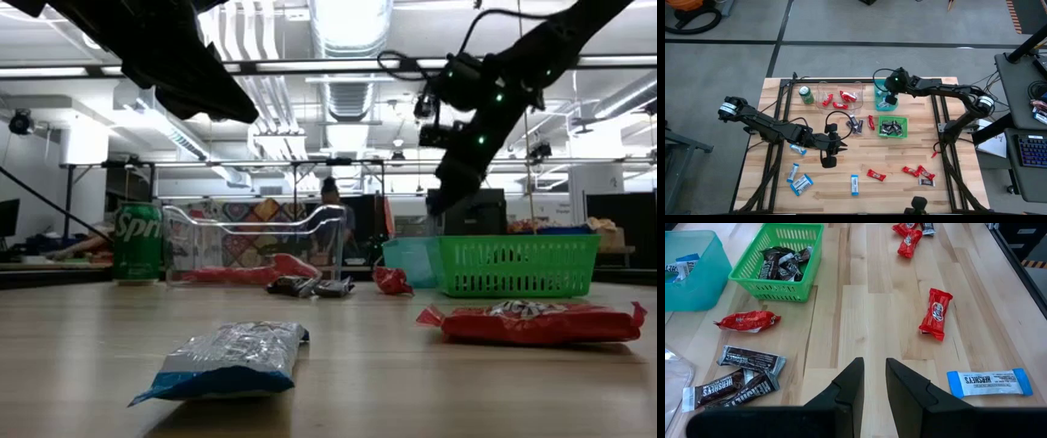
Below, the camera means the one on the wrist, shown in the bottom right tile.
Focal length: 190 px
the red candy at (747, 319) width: 3 centimetres
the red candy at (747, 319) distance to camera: 28 centimetres
